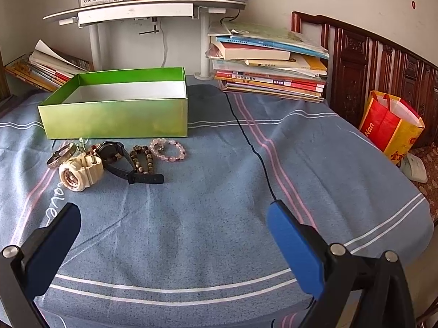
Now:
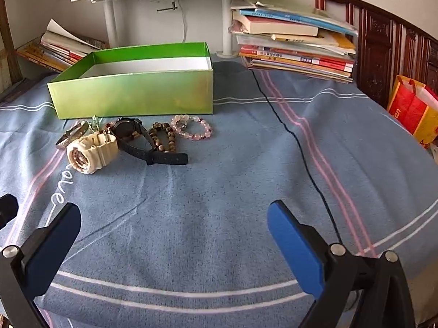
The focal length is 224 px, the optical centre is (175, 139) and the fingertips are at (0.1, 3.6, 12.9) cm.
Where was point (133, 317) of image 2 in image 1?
[121, 310]
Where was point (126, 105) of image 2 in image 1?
[109, 128]
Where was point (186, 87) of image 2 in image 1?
[163, 113]
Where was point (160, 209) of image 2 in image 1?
[140, 222]
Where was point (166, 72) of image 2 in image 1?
[145, 100]
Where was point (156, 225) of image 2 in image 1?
[137, 236]
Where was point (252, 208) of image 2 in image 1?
[218, 220]
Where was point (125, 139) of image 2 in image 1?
[109, 160]
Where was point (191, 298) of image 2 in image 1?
[167, 293]
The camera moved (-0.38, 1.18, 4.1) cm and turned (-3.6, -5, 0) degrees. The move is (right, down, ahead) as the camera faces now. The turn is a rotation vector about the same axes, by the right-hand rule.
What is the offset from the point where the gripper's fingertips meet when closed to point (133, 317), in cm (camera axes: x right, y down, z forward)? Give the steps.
Match in image 1: (121, 310)
Lens distortion: too large to triangulate
Depth ≈ 12.2 cm
Right of the camera ≈ -3.0 cm
Down from the camera ≈ 12.9 cm
From the fingertips = (right, down, depth) − fingertips = (-3.0, 12.9, 12.2) − (0.1, 3.6, 12.9) = (-3.1, 9.3, -0.7) cm
Between the fingers? no
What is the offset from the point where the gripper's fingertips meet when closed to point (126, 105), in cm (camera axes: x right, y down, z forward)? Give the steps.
Match in image 1: (109, 128)
Lens distortion: small
Corrected for the turn = (109, 128) rotated by (3.6, 5, 0) degrees = (129, 114)
Parallax in y = 114 − 105 = 9 px, too small to triangulate
Depth ≈ 34.5 cm
Right of the camera ≈ -7.7 cm
Down from the camera ≈ -5.4 cm
From the fingertips = (right, down, depth) − fingertips = (-7.7, -5.4, 34.5) − (0.1, 3.6, 12.9) = (-7.8, -9.0, 21.6) cm
Between the fingers? no
